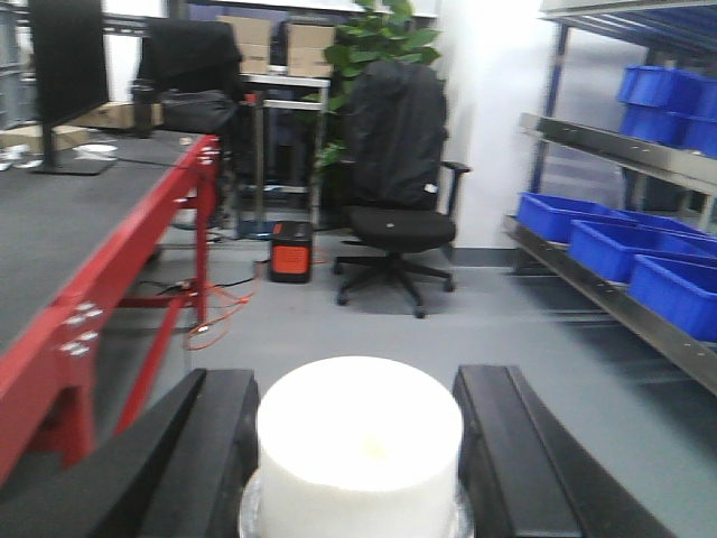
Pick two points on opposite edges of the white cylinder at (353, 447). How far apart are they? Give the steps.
Physical size: about 3.3 cm
Opposite edges: (260, 447), (458, 447)
Apparent size = 458 - 260 = 198 px
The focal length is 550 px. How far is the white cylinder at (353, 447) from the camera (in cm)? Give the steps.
Distance from the camera = focal length * physical size / apparent size = 550 * 3.3 / 198 = 9.2 cm
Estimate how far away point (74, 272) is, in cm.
84.1
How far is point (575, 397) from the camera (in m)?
2.24
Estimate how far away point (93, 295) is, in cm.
82.9
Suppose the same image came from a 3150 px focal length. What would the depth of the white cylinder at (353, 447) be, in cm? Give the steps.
Distance from the camera = focal length * physical size / apparent size = 3150 * 3.3 / 198 = 52.5 cm
